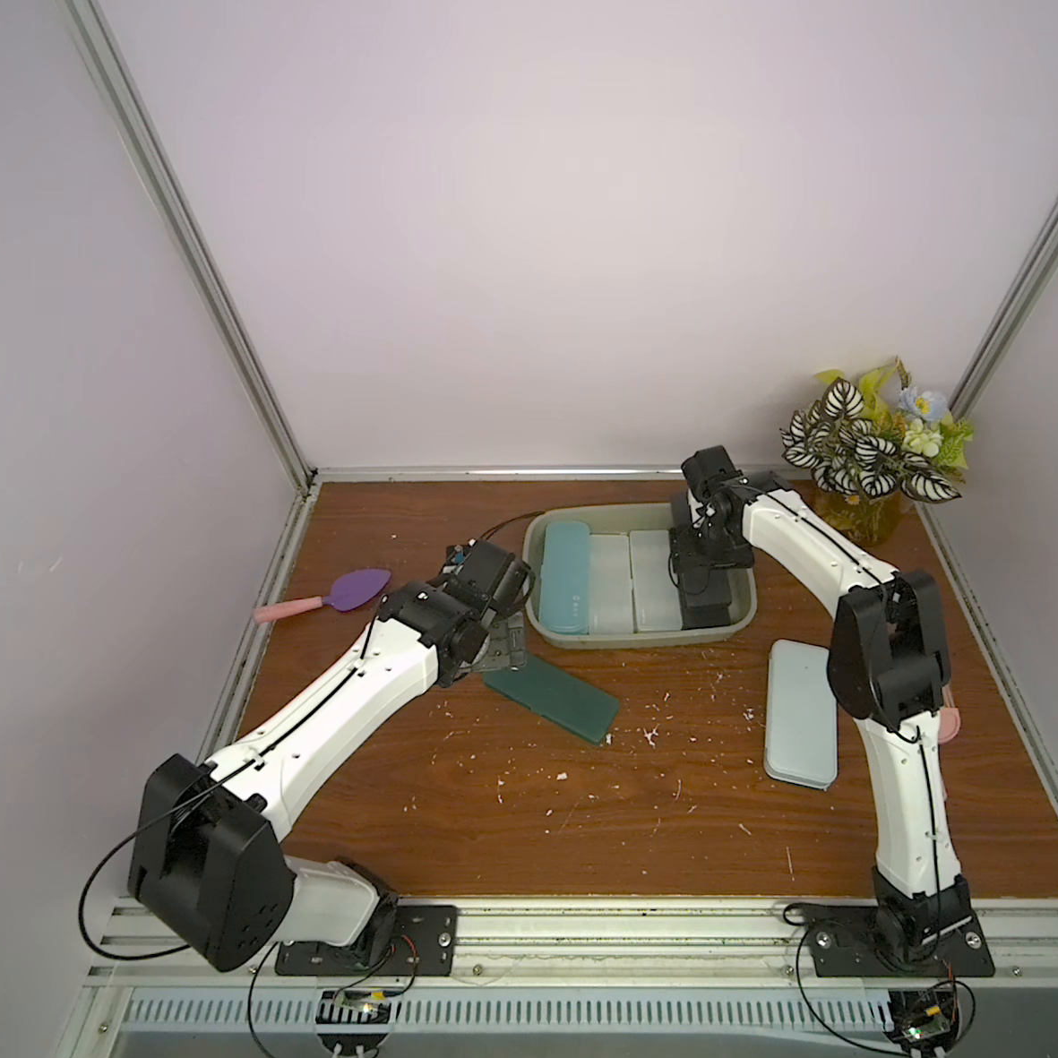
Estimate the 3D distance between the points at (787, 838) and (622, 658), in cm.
32.3
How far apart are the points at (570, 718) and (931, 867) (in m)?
0.455
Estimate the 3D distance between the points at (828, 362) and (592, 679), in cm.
65.3
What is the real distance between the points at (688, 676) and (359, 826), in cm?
49.5
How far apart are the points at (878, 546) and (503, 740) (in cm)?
70.8
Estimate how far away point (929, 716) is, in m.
0.612
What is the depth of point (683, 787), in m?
0.866
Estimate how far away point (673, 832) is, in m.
0.835
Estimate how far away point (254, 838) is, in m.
0.402
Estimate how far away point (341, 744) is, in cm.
48.1
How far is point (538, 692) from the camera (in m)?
0.934
